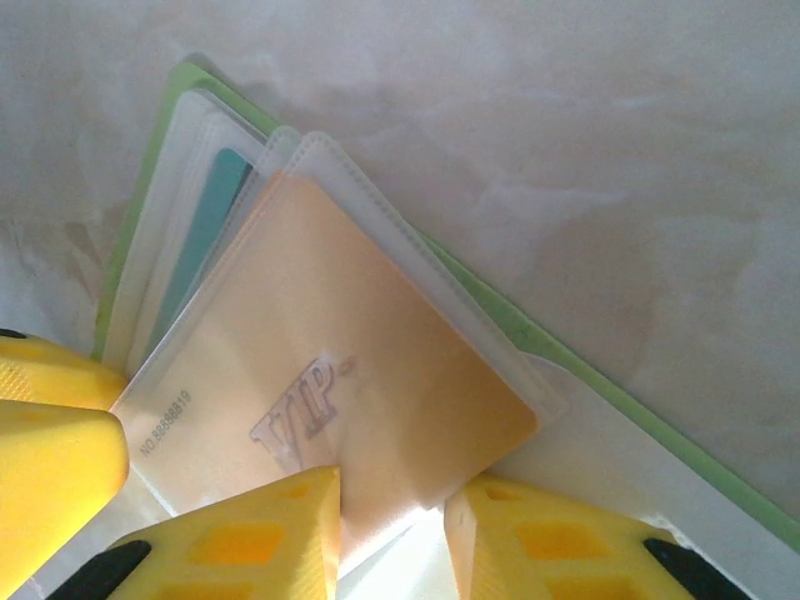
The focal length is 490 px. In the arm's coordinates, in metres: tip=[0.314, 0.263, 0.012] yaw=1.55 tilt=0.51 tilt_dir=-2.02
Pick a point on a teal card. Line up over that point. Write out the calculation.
Teal card: pixel (206, 239)
Where the gripper would land: (403, 491)
Error right in the image ≈ -0.048 m
Error up in the image ≈ 0.045 m
Image right, in the arm's axes = (cos(yaw), sin(yaw)) = (cos(1.55), sin(1.55)) = (0.021, 1.000)
Image up, in the arm's axes = (-sin(yaw), cos(yaw)) = (-1.000, 0.021)
Move = error right × image right + error up × image up = -0.048 × (0.021, 1.000) + 0.045 × (-1.000, 0.021) = (-0.046, -0.047) m
Target = tip + move = (0.314, 0.263) + (-0.046, -0.047) = (0.268, 0.216) m
Length of the move = √((-0.046)² + (-0.047)²) = 0.066 m
Already lined up (within 0.02 m)? 0.066 ≥ 0.02, so no
